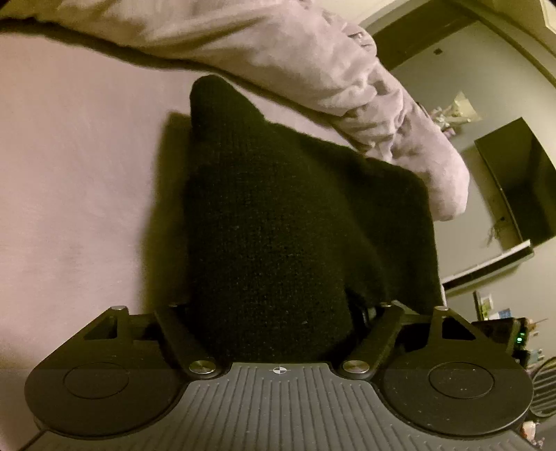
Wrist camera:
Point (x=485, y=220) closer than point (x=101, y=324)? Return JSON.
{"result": false}
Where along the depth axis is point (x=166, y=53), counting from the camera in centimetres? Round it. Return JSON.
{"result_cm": 23}
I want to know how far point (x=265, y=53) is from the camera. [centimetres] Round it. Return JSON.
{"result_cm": 27}
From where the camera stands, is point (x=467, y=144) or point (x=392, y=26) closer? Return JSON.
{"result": "point (x=467, y=144)"}
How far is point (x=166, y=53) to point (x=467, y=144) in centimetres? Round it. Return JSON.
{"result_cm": 227}
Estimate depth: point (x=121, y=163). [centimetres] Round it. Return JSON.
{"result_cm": 16}
